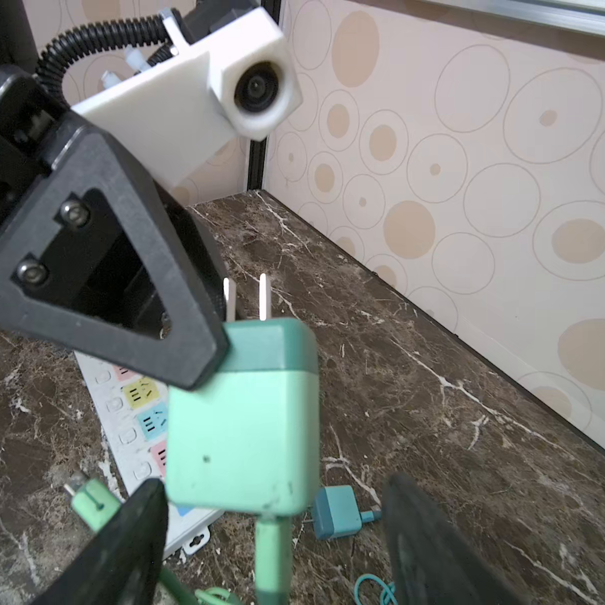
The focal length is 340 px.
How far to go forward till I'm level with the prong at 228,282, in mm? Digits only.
59
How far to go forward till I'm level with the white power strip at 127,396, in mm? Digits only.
247
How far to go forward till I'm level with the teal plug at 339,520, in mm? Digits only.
154
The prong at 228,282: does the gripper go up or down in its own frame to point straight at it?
up
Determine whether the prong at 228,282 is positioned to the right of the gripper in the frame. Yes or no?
No.
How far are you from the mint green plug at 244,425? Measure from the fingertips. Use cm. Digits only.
2.3
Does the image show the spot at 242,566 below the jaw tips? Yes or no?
Yes.
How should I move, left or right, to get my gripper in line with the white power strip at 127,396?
left
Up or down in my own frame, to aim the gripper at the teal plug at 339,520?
down
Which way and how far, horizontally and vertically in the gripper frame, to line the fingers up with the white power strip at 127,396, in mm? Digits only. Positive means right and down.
-178, 185
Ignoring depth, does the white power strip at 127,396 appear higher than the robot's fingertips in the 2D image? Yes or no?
Yes.
